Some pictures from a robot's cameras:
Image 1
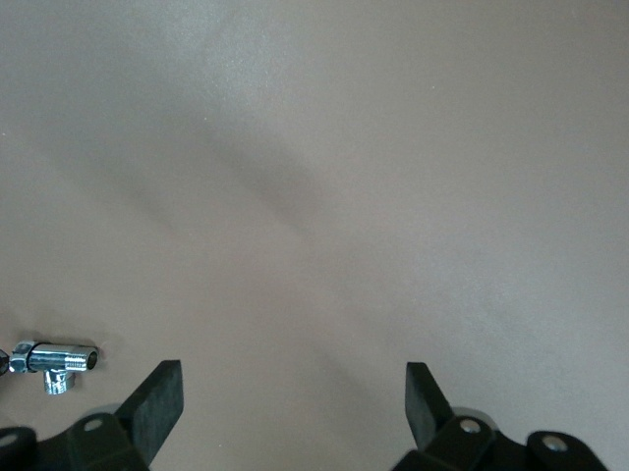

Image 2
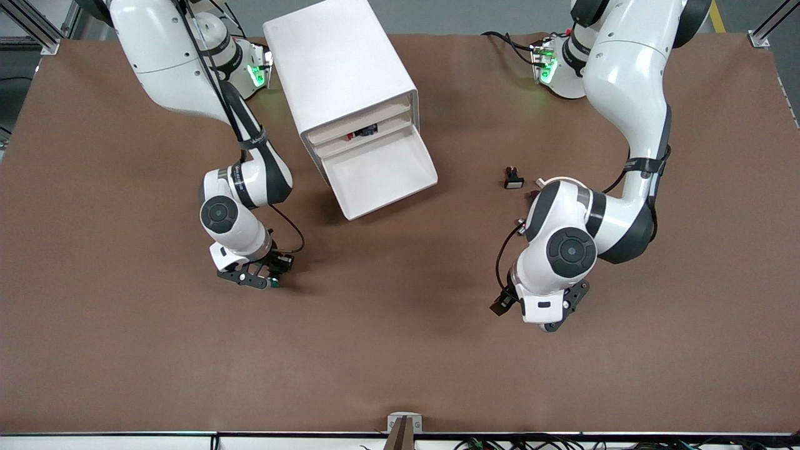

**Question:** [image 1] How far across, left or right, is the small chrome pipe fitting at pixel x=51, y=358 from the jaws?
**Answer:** 0.196 m to the left

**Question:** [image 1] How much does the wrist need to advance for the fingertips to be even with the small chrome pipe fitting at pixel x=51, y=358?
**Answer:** 0.125 m

